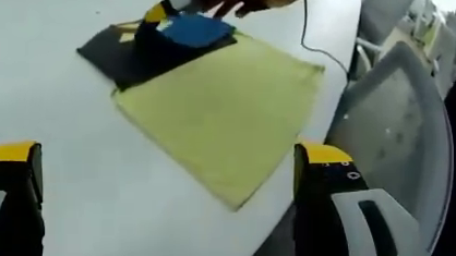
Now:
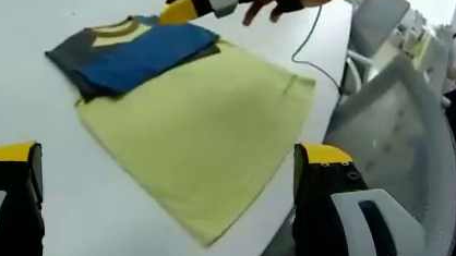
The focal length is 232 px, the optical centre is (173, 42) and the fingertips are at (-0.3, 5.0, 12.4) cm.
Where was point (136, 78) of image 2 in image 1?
[164, 69]
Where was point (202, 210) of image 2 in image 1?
[229, 179]
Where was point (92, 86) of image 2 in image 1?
[124, 77]
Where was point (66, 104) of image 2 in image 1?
[101, 95]
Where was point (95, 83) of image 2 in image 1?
[127, 75]
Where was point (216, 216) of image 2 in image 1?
[242, 182]
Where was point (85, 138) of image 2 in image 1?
[123, 125]
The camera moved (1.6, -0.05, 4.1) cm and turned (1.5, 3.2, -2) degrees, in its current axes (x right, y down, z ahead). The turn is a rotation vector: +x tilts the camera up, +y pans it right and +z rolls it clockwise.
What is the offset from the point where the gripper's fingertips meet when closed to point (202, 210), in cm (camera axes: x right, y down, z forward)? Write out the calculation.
In image 1: (229, 179)
Lens distortion: too large to triangulate
Estimated depth ≈ 18.6 cm
Right of the camera ≈ 2.9 cm
Down from the camera ≈ 16.8 cm
From the fingertips = (right, down, depth) − fingertips = (2.9, 16.8, 18.6) − (-0.3, 5.0, 12.4) = (3.2, 11.8, 6.2) cm
Between the fingers? no
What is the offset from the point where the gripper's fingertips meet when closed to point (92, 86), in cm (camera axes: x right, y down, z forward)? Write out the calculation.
In image 1: (124, 77)
Lens distortion: too large to triangulate
Estimated depth ≈ 31.4 cm
Right of the camera ≈ -11.6 cm
Down from the camera ≈ 6.3 cm
From the fingertips = (right, down, depth) − fingertips = (-11.6, 6.3, 31.4) − (-0.3, 5.0, 12.4) = (-11.3, 1.3, 19.0) cm
Between the fingers? no
